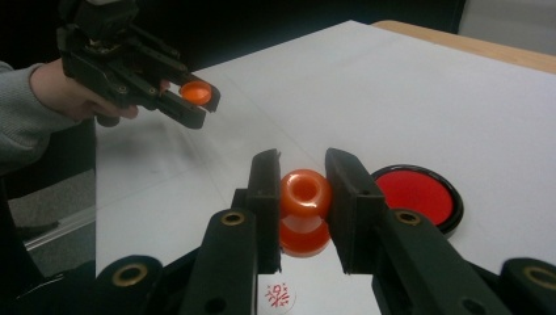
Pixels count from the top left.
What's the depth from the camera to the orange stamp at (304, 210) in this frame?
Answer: 9.0 centimetres or so.
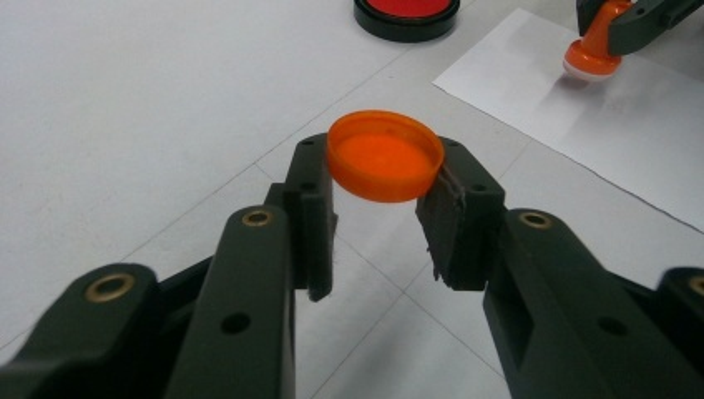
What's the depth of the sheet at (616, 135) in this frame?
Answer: 18.4 centimetres or so.
